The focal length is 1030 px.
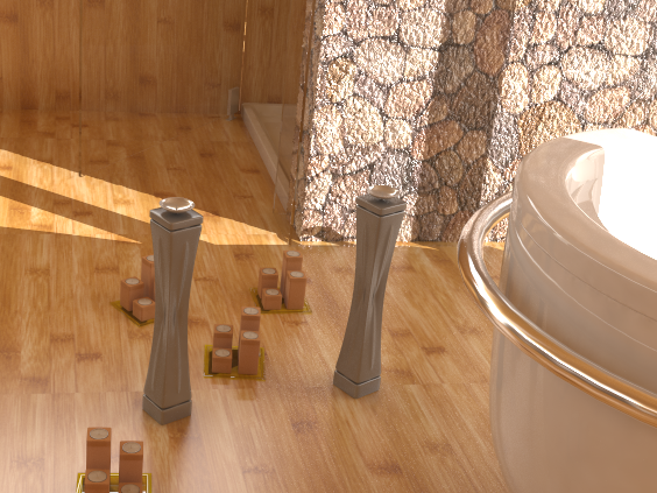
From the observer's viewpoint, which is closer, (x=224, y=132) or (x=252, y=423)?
(x=252, y=423)

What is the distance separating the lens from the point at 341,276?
286 cm

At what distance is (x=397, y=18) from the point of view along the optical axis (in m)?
2.79

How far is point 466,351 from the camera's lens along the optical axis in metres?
2.56

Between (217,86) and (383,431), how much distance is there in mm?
2024

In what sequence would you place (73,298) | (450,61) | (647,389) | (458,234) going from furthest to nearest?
(458,234), (450,61), (73,298), (647,389)

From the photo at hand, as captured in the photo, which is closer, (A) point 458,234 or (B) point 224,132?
(A) point 458,234

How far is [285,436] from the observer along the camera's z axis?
2144mm

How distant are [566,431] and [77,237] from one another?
1.77m

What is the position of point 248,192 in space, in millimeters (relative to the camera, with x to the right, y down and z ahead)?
(-261, -175, 3360)

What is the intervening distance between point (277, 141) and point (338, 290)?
117 cm

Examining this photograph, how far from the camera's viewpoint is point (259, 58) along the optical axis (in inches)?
159

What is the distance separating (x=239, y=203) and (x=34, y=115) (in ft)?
3.53

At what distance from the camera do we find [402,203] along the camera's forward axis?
2.16 metres

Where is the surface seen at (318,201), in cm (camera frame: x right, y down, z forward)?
(-3, -13, 297)

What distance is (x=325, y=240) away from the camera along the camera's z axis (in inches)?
119

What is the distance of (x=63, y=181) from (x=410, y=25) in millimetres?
1237

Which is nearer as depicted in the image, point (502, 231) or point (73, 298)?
point (73, 298)

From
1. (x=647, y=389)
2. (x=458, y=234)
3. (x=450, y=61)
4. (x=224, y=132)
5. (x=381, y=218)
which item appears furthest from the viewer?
(x=224, y=132)

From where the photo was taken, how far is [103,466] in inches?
73.8

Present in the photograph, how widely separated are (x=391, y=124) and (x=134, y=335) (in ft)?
3.19

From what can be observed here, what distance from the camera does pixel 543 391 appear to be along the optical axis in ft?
5.11

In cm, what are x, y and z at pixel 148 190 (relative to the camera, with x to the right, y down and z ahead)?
(-58, -18, 329)
